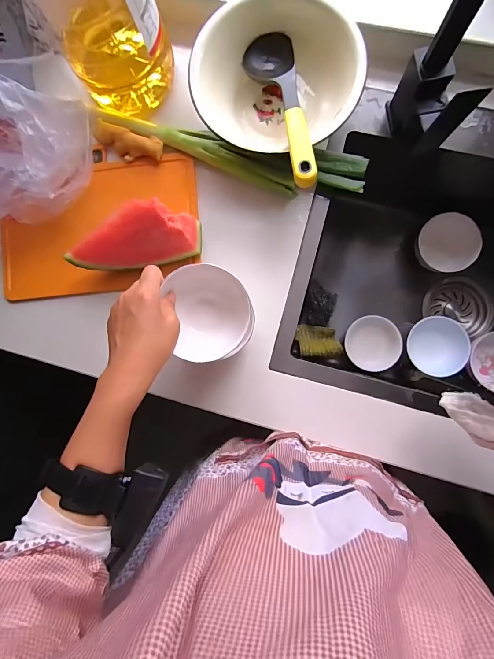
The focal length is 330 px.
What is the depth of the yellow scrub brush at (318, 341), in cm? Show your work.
Opposite edges: (295, 341), (339, 341)
True size across the line of sight ≈ 9.0 cm
Size in the image = 339 - 295 = 44 px
Distance from the camera = focal length · true size / size in the image = 330 · 9.0 / 44 = 67.5 cm
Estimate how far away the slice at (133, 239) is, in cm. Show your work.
Opposite edges: (64, 255), (201, 243)
True size across the line of sight ≈ 19.1 cm
Size in the image = √((201 - 64)² + (255 - 243)²) = 138 px
Distance from the camera = focal length · true size / size in the image = 330 · 19.1 / 138 = 45.7 cm
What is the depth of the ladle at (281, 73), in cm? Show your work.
Opposite edges: (266, 33), (297, 187)
True size across the line of sight ≈ 21.3 cm
Size in the image = √((297 - 266)² + (187 - 33)²) = 157 px
Distance from the camera = focal length · true size / size in the image = 330 · 21.3 / 157 = 44.8 cm
